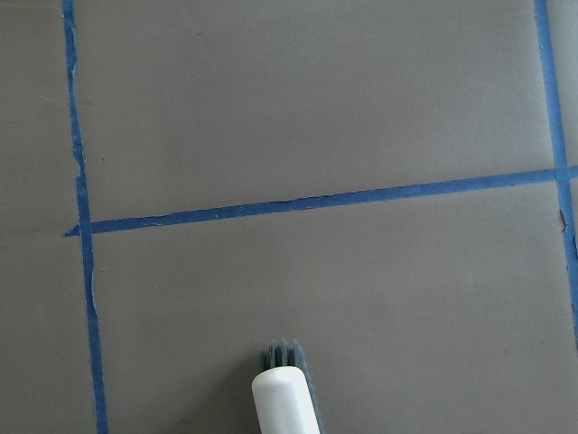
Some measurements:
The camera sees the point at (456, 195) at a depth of 345 millimetres.
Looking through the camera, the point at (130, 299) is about 358 millimetres away.
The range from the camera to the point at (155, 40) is 361 millimetres.
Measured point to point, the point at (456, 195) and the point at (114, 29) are 325 millimetres apart.
